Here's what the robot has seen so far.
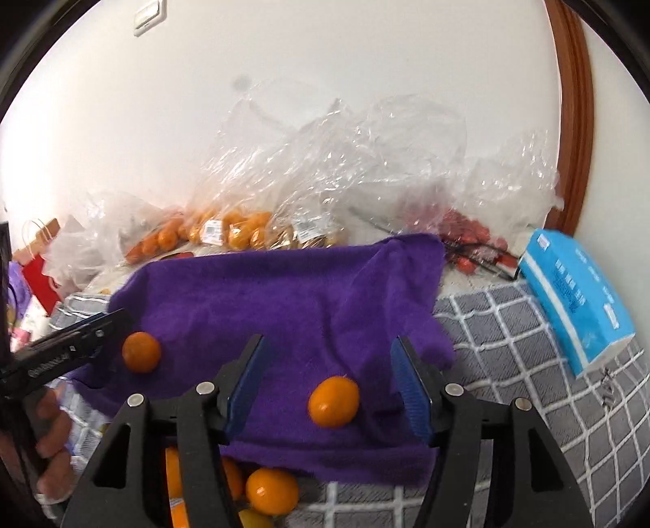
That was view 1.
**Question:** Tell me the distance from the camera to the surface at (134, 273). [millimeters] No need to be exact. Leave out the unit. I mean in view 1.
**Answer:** 270

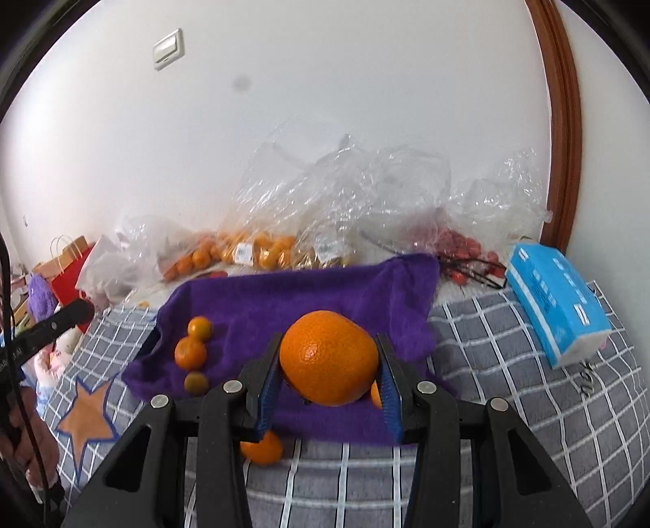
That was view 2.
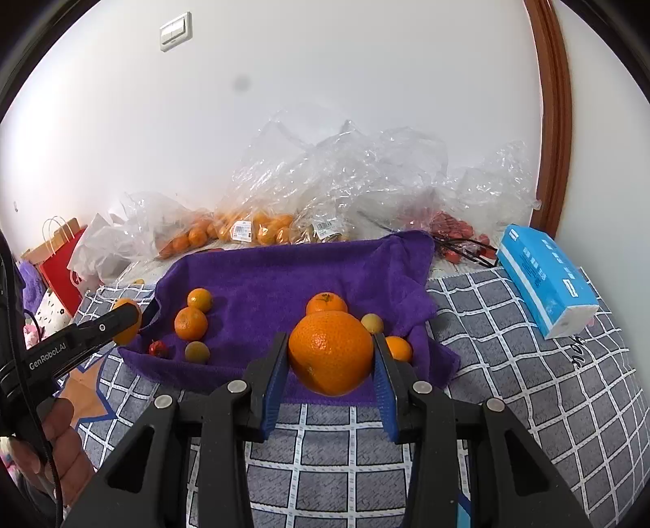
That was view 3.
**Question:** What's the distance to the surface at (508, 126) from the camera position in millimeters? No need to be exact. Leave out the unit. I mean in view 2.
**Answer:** 319

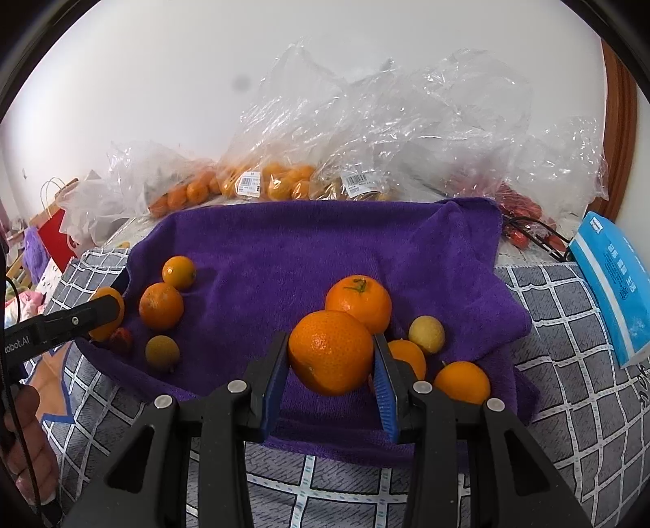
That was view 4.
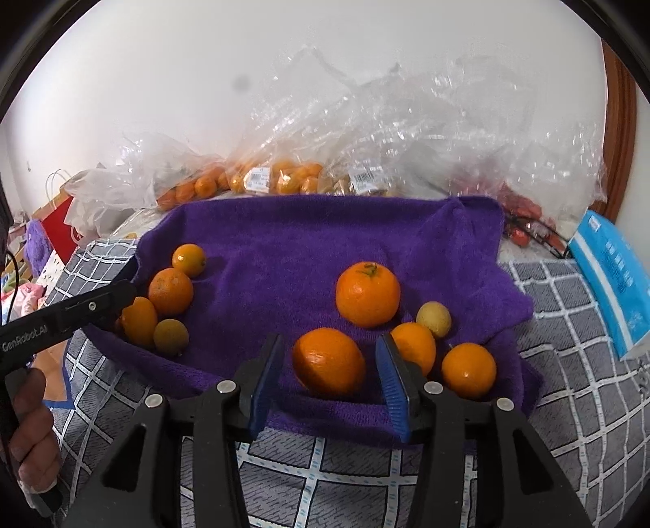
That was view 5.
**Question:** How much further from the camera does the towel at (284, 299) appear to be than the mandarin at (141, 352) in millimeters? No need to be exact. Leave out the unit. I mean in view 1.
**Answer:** 81

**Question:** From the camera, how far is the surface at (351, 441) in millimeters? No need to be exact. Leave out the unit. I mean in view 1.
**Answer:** 138

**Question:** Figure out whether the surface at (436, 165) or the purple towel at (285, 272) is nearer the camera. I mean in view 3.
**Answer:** surface at (436, 165)

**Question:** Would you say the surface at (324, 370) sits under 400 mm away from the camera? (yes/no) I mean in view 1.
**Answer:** yes

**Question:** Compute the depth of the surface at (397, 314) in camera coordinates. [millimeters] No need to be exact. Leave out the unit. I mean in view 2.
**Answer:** 256

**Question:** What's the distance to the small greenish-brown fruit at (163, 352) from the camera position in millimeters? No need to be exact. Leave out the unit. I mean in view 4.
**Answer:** 142

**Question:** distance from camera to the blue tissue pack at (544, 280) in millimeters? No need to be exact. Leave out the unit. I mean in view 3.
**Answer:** 203

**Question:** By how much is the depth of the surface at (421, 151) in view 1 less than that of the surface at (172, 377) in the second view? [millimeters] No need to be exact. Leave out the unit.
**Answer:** 42

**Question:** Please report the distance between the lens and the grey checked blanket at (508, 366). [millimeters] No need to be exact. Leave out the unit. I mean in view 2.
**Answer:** 194

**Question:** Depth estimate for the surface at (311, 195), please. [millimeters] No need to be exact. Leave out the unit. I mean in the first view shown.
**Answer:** 302

